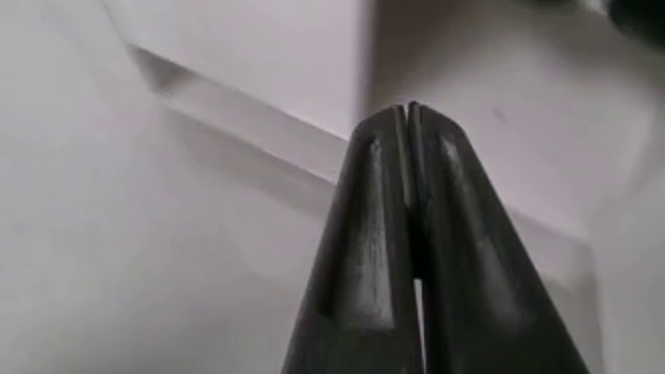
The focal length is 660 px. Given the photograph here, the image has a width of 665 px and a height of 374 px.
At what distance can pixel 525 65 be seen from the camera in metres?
0.668

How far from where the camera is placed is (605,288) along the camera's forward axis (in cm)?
69.4

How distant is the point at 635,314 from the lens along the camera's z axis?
0.615m

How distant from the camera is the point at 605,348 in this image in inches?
26.97

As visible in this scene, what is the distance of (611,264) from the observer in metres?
0.675
